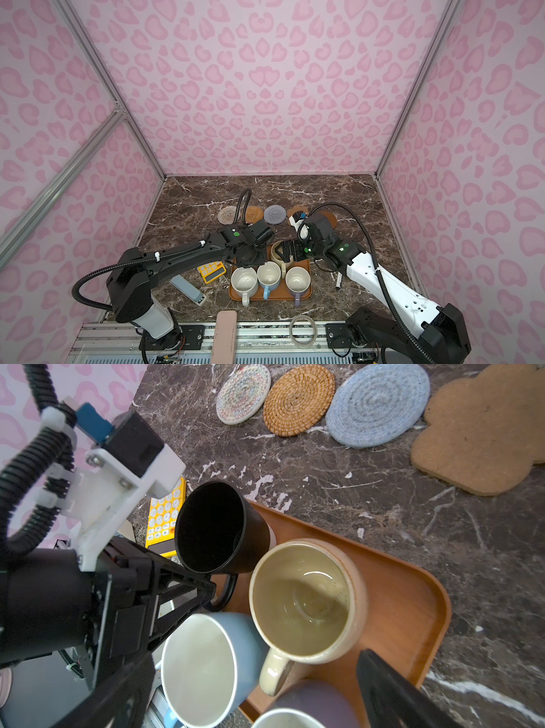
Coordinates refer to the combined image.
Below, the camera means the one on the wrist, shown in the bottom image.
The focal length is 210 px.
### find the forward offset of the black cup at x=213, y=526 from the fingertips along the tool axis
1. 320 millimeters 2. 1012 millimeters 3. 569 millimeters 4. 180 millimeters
4.

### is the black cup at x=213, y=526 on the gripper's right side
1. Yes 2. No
2.

